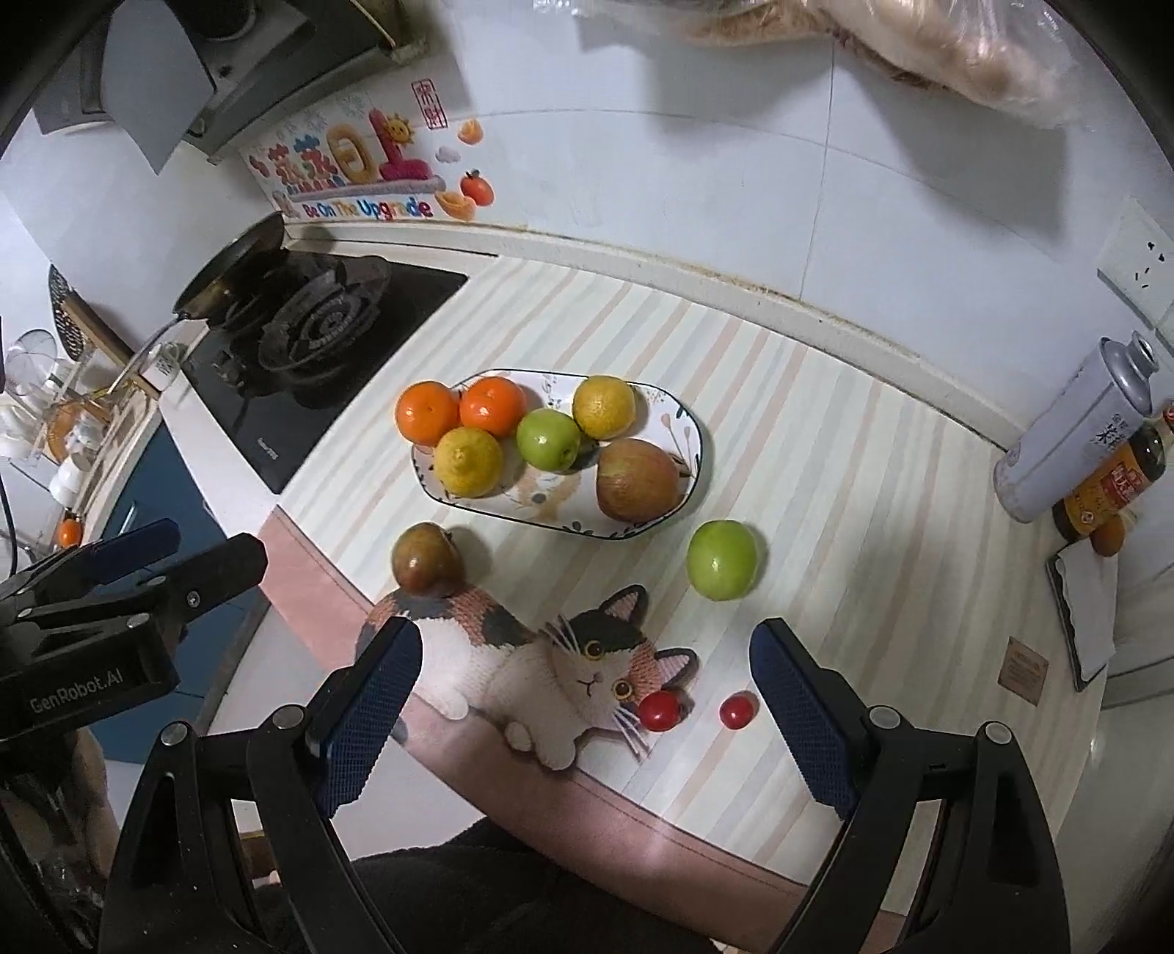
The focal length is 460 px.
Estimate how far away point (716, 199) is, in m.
0.37
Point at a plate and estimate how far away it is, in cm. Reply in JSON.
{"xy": [560, 501], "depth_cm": 40.5}
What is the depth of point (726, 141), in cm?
30.3
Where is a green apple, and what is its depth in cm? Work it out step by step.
Location: (723, 551)
Edges: (722, 520), (722, 600)
Size in the image = 600 - 520 = 80 px
True size: about 6.0 cm
Depth = focal length * true size / size in the image = 460 * 6.0 / 80 = 34.5 cm
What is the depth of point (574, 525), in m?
0.38
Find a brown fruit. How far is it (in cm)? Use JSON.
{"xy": [425, 558], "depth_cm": 34.8}
